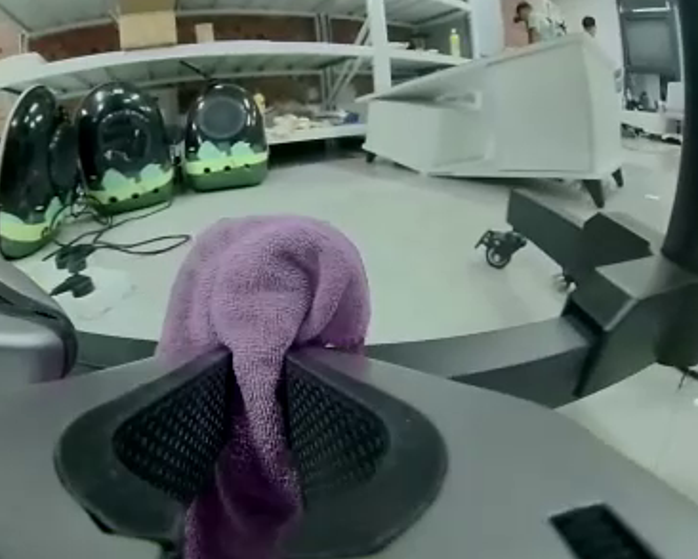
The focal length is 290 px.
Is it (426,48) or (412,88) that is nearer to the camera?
(412,88)

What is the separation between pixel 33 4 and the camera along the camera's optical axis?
0.367 m

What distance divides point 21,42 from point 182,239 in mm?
1843

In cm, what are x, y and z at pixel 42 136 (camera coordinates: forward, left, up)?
(33.9, 65.1, 27.7)

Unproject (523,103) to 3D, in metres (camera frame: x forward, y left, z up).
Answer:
(0.704, -0.527, 0.450)

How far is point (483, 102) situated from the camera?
0.798m

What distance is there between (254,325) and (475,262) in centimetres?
45.0

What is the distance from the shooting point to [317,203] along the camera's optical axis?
78.1cm

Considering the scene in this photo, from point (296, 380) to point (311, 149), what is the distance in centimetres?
213.8

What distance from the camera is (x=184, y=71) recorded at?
107.0 centimetres

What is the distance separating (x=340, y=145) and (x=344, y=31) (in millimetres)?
898

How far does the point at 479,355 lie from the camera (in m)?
0.145

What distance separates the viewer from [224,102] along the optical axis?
2.667 ft

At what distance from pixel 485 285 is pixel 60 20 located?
2121mm

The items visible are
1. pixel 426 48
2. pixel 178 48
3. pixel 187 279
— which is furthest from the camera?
pixel 426 48

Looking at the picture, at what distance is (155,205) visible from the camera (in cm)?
77.5

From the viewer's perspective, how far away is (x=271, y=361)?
102 mm

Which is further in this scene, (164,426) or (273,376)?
(273,376)

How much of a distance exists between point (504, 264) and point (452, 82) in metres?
0.803

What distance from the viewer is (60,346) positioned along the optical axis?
0.060 m

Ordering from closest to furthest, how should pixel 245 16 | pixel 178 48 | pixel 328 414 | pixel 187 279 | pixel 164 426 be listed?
pixel 164 426
pixel 328 414
pixel 187 279
pixel 178 48
pixel 245 16

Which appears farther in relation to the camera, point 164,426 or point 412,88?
point 412,88

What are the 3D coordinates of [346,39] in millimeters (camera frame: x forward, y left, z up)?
(1708, -89, 1756)
